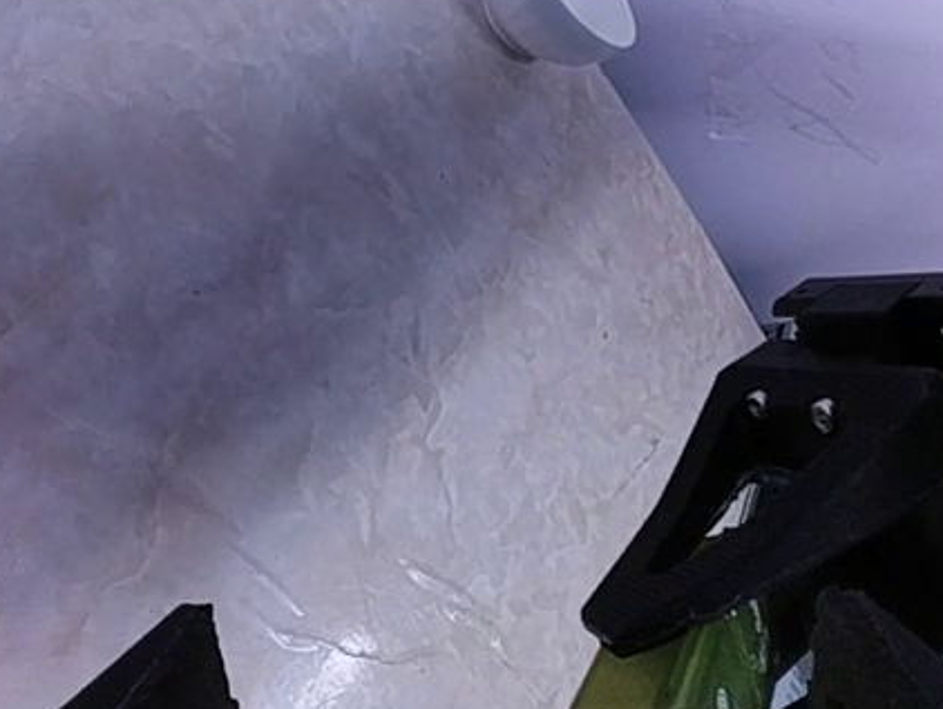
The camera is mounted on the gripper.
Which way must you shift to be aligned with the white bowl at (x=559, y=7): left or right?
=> Right
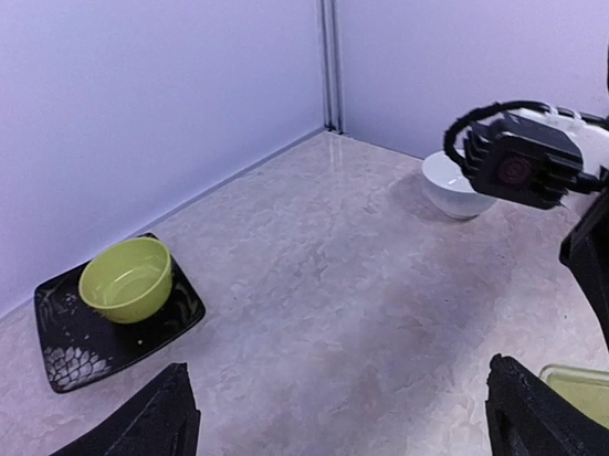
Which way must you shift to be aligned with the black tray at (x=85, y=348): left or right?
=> Left
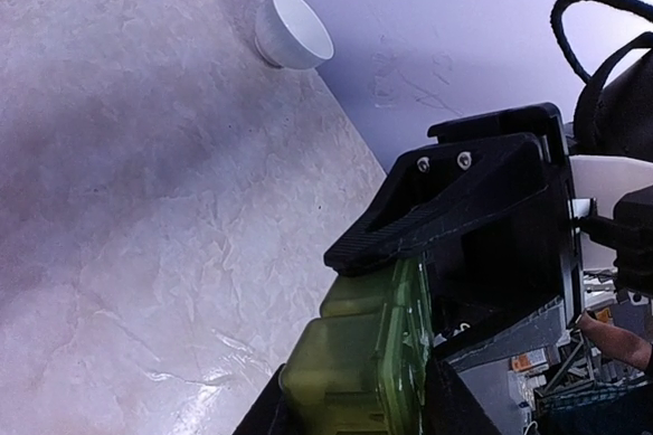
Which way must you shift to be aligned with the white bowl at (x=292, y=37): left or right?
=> Left
